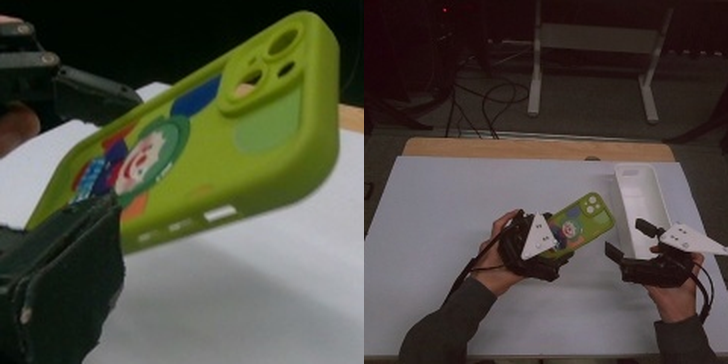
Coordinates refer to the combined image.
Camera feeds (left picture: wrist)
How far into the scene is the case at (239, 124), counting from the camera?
13.6 centimeters
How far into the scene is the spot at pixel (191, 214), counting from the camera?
12.8 centimeters
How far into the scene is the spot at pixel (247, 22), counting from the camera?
161.5 centimeters
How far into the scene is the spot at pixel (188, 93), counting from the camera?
17.9 centimeters
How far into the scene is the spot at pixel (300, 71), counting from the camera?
12.4 centimeters
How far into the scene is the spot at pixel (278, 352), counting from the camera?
26.3 centimeters
